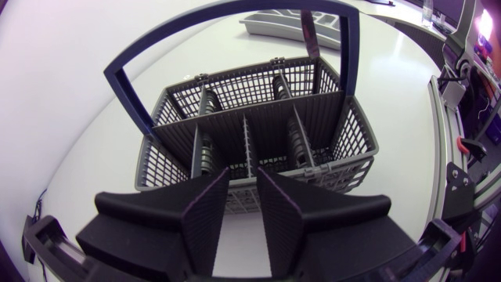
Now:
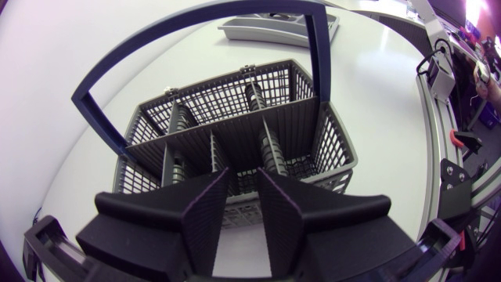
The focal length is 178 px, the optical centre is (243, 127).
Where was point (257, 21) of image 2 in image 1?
[277, 18]
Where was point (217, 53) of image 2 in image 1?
[237, 46]
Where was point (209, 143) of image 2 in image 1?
[241, 126]
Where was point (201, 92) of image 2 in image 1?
[230, 80]
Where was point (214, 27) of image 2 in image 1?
[236, 20]
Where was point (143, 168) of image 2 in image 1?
[167, 150]
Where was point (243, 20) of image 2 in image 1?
[264, 16]
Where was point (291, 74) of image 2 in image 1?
[317, 70]
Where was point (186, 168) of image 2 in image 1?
[214, 150]
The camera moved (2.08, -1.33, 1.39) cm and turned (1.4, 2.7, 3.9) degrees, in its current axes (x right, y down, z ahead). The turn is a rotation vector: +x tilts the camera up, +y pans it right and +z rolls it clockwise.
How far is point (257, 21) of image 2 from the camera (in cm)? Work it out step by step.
Match in image 1: (277, 18)
Lens distortion: too large to triangulate
Estimated depth: about 51.5 cm
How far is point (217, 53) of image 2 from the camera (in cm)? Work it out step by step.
Match in image 1: (237, 46)
Lens distortion: too large to triangulate
Estimated depth: about 51.0 cm
